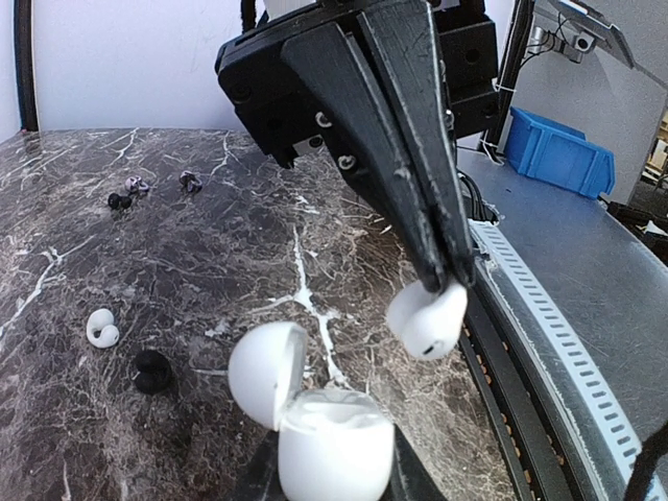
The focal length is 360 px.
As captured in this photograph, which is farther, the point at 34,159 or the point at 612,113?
the point at 612,113

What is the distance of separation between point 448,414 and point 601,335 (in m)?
0.199

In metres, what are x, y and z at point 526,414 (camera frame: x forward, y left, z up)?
(0.194, -0.133, -0.107)

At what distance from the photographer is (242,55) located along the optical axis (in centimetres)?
10.0

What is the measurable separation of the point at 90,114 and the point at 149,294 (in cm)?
60.2

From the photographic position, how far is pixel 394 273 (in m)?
0.306

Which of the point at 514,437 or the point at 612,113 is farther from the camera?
the point at 612,113

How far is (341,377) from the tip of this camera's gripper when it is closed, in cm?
12.0

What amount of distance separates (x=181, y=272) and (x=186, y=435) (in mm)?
139

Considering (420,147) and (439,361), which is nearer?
(420,147)

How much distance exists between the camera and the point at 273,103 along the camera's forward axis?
0.121m

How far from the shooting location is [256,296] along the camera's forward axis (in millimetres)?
259

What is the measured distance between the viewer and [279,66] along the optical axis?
0.340 feet

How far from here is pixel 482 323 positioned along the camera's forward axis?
0.266m

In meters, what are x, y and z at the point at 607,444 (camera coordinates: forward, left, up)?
(0.168, -0.195, -0.132)

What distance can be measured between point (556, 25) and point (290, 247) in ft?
2.837

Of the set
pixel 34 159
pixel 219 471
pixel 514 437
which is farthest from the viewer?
pixel 34 159

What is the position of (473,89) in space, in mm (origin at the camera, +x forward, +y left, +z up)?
(122, -58, 63)

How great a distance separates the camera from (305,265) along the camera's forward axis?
0.299 m

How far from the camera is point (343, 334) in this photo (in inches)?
9.45

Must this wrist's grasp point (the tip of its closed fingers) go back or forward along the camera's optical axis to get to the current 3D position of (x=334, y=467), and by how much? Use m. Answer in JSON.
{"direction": "back", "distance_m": 0.036}

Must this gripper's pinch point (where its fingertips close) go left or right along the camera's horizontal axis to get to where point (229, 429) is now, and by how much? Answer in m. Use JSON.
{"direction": "left", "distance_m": 0.054}

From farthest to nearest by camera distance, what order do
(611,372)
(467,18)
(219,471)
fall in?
1. (611,372)
2. (219,471)
3. (467,18)

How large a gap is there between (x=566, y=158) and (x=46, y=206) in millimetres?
845

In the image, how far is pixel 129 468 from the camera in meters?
0.138

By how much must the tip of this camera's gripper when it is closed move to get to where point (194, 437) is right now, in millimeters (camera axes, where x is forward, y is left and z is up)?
(69, 71, -43)

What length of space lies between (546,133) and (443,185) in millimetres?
665
